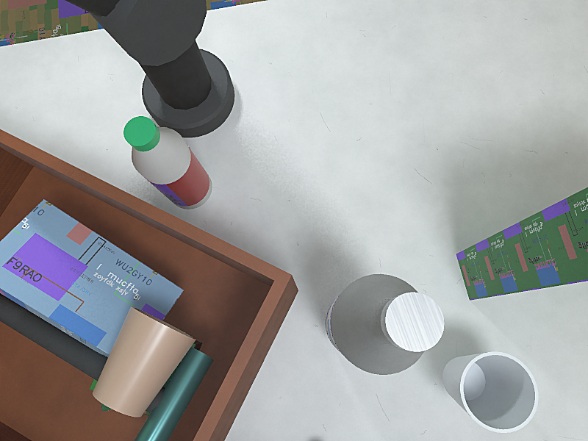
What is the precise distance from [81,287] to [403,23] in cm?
53.1

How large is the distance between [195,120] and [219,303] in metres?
0.231

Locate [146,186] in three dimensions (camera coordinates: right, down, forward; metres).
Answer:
(-0.193, -0.045, 0.570)

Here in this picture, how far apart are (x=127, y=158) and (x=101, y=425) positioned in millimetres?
328

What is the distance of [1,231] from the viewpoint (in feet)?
1.839

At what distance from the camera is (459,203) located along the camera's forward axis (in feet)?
1.792

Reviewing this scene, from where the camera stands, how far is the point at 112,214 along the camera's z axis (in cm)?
55.9

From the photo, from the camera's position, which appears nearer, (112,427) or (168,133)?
(168,133)

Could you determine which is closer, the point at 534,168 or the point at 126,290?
the point at 126,290

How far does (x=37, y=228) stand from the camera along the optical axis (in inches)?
16.97

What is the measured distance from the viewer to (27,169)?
0.572 metres

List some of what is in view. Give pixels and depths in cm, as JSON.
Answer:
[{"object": "bottle", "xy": [371, 324], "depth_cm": 27.6}, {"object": "cup", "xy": [492, 389], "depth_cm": 47.3}, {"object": "box", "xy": [78, 278], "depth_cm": 42.9}]

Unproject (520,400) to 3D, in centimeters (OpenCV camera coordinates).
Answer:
(21.9, 17.5, 42.2)

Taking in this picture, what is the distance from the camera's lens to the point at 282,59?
605mm

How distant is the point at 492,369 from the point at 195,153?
0.439m

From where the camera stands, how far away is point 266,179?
0.565 m

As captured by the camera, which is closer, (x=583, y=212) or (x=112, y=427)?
(x=583, y=212)

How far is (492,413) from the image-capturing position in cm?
43.9
